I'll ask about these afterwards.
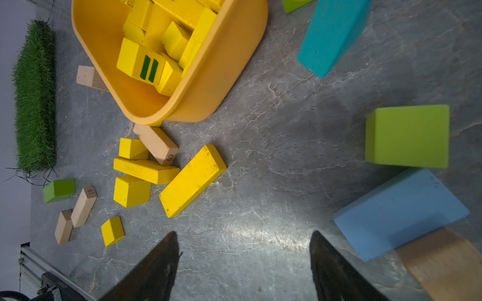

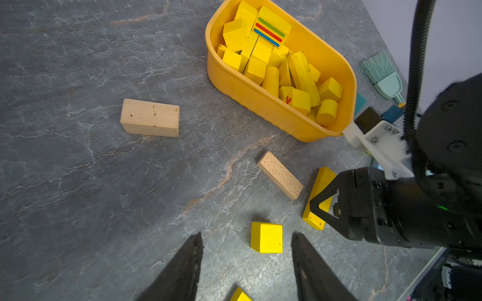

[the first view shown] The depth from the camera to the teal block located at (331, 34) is 0.117 m.
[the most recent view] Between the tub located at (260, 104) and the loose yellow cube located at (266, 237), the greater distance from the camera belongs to the tub.
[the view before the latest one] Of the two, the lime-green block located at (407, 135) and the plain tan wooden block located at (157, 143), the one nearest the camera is the lime-green block.
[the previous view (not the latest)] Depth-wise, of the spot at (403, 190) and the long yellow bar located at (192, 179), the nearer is the spot at (403, 190).
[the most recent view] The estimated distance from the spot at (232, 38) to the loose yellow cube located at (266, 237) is 0.261 m.
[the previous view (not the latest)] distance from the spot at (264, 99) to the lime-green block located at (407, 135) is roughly 0.103 m
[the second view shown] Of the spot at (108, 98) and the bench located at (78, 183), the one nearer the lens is the bench located at (78, 183).
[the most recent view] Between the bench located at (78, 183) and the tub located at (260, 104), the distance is 0.231 m.
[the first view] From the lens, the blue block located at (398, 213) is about 0.101 m away.
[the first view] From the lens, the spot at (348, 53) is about 0.129 m away.
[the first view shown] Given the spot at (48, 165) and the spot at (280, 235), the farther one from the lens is the spot at (48, 165).
